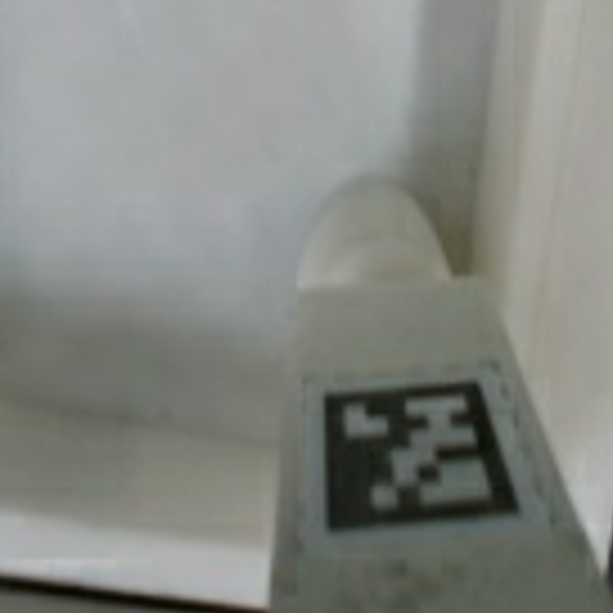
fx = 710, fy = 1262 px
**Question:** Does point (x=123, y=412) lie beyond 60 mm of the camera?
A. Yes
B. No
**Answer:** A.

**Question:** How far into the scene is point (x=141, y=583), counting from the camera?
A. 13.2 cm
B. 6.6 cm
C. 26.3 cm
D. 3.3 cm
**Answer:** A.

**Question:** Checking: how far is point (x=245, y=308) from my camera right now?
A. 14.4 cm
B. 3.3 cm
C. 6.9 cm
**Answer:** A.

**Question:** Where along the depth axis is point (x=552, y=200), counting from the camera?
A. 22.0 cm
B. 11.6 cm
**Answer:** B.

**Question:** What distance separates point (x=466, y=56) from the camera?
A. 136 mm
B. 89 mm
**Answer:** A.

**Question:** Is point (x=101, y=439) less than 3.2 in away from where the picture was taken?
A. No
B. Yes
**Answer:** A.

